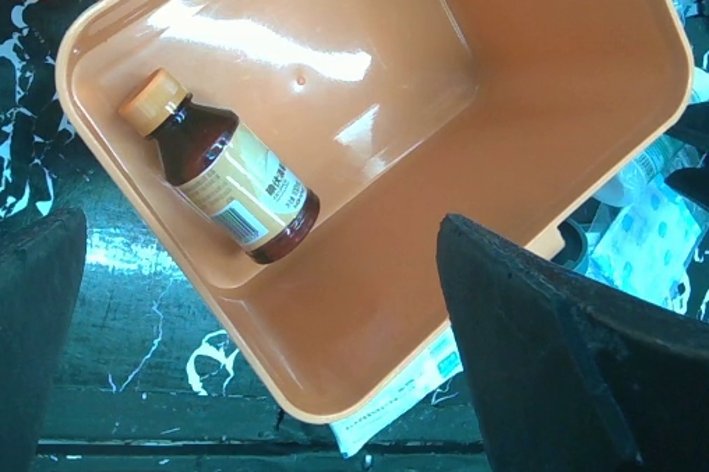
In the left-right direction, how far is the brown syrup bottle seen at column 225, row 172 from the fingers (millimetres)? 16 left
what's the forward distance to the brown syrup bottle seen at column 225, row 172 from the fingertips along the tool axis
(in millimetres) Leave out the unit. 79
